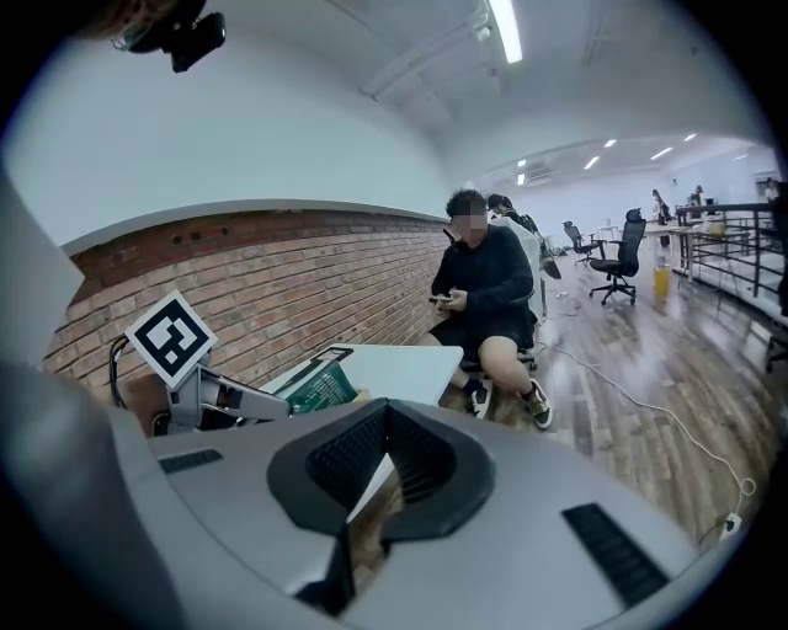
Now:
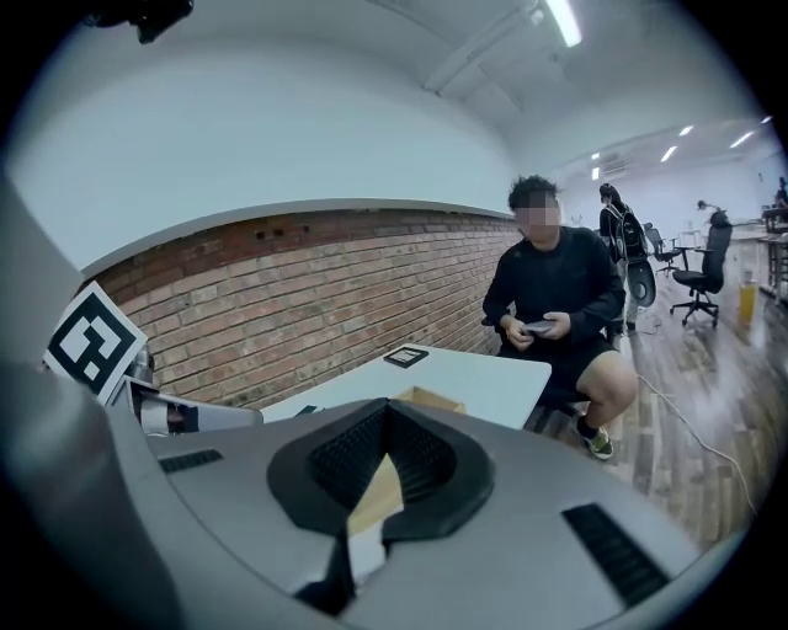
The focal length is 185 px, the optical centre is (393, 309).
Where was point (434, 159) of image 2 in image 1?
[360, 161]
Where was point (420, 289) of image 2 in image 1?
[346, 289]
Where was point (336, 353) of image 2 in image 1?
[262, 361]
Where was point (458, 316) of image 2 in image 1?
[386, 314]
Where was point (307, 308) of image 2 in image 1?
[227, 315]
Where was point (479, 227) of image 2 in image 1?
[405, 228]
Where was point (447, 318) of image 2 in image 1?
[375, 316]
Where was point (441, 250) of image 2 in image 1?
[366, 250]
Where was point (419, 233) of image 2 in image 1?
[343, 234]
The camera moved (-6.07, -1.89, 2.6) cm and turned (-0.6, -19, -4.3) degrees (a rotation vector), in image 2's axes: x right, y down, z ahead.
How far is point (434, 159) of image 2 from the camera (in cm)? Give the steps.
Match in image 1: (360, 161)
Lens distortion: too large to triangulate
Estimated depth: about 101.8 cm
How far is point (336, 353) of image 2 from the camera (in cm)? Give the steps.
Match in image 1: (262, 361)
Lens distortion: too large to triangulate
Estimated depth: about 76.4 cm
